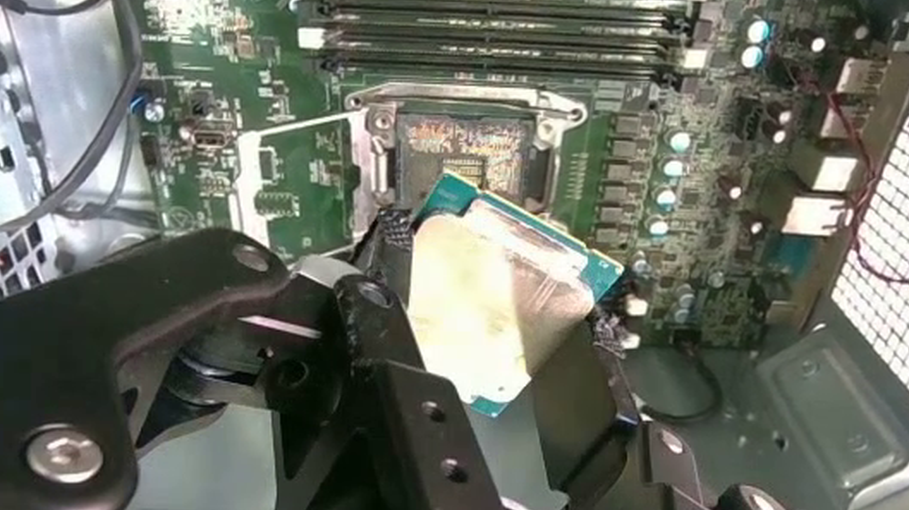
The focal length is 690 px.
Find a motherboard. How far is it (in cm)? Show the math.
Location: (605, 79)
Opposite edges: (141, 139), (847, 139)
Span in pixels = 847 - 141 = 706 px
True span: about 30.0 cm
Depth = focal length * true span / span in pixels = 690 * 30.0 / 706 = 29.3 cm
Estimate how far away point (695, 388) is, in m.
0.332
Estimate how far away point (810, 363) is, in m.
0.284
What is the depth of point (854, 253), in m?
0.281
